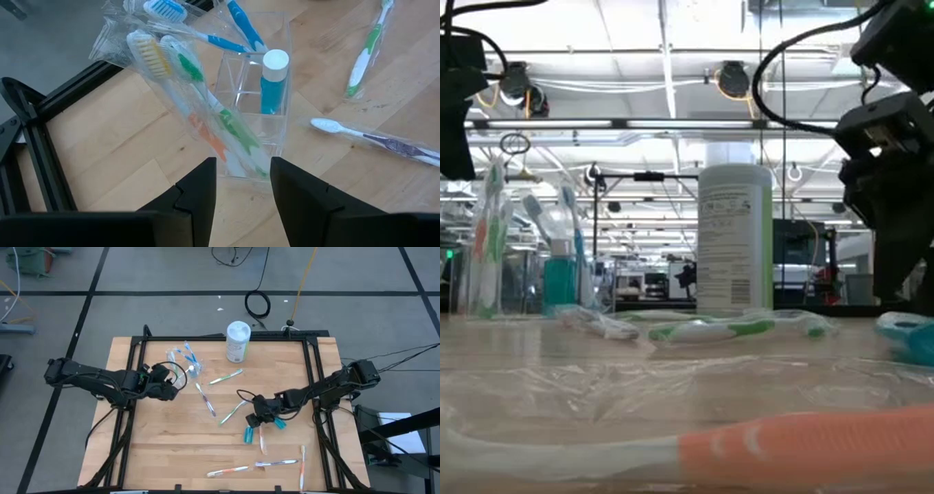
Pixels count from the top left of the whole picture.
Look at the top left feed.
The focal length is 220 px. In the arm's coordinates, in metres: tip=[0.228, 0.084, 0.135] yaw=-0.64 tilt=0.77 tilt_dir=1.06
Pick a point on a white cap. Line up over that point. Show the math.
White cap: pixel (276, 64)
Where the gripper would land: (248, 196)
Offset right in the picture ~ 0.031 m
Offset up in the picture ~ 0.100 m
Picture right, in the arm's axes = (cos(yaw), sin(yaw)) = (cos(-0.64), sin(-0.64)) = (0.802, -0.597)
Picture up, in the arm's axes = (-sin(yaw), cos(yaw)) = (0.597, 0.802)
Move = offset right * picture right + offset up * picture up = 0.031 * (0.802, -0.597) + 0.100 * (0.597, 0.802) = (0.085, 0.062) m
Goal = tip + move = (0.228, 0.084) + (0.085, 0.062) = (0.313, 0.146) m
Distance to move = sqrt(0.085**2 + 0.062**2) = 0.105 m
Lined up before the move (within 0.02 m)? 0.105 >= 0.02, so no
